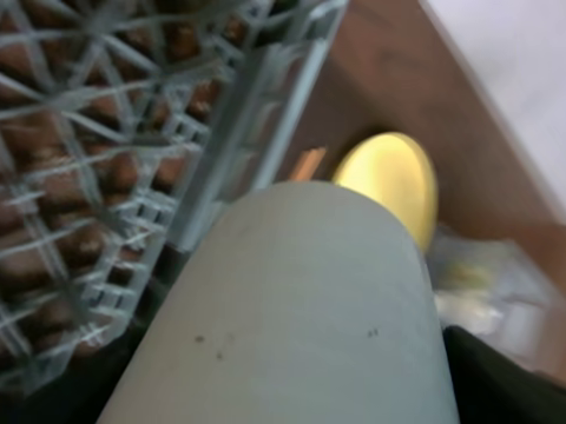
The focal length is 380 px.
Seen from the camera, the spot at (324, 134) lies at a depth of thirty-nine centimetres.
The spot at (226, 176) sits twenty-seven centimetres from the camera.
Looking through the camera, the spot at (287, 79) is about twenty-six centimetres away.
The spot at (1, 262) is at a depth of twenty-four centimetres.
